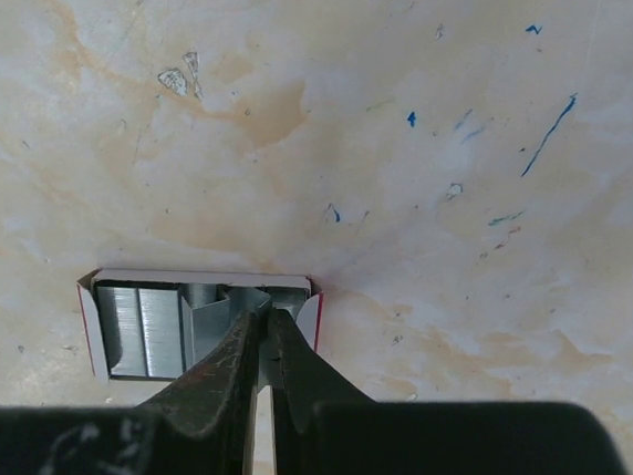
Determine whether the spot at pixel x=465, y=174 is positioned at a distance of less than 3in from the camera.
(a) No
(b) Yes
a
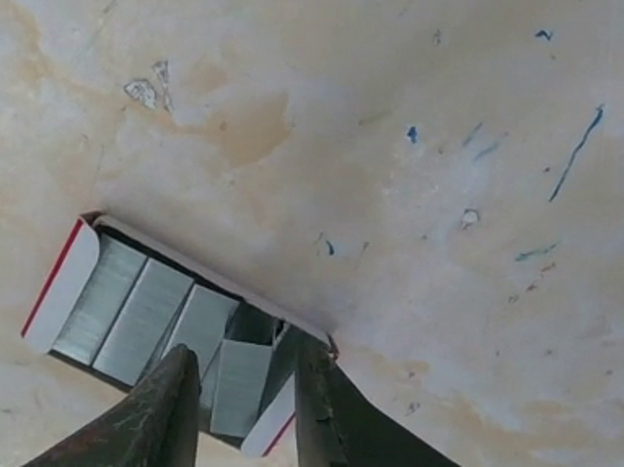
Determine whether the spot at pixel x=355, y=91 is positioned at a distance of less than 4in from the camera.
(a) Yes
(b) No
b
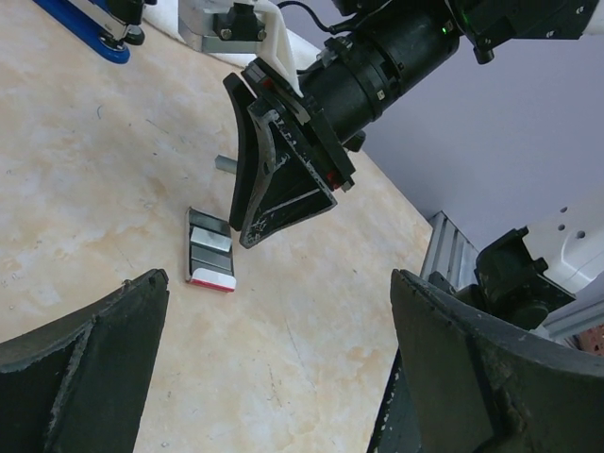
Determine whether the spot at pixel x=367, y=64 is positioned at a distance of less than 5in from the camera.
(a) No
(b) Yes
a
